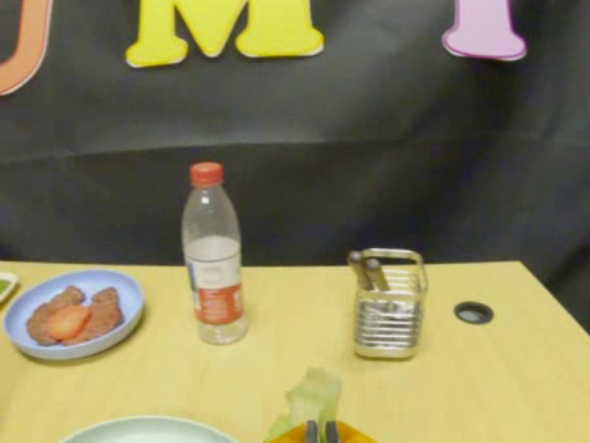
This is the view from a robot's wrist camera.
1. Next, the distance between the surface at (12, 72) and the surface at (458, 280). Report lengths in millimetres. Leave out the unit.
943
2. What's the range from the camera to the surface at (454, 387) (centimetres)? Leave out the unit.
38.6
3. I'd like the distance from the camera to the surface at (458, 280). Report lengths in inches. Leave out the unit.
24.0
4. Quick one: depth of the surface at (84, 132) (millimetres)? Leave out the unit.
706
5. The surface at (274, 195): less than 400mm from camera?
no
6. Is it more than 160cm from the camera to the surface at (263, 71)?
no
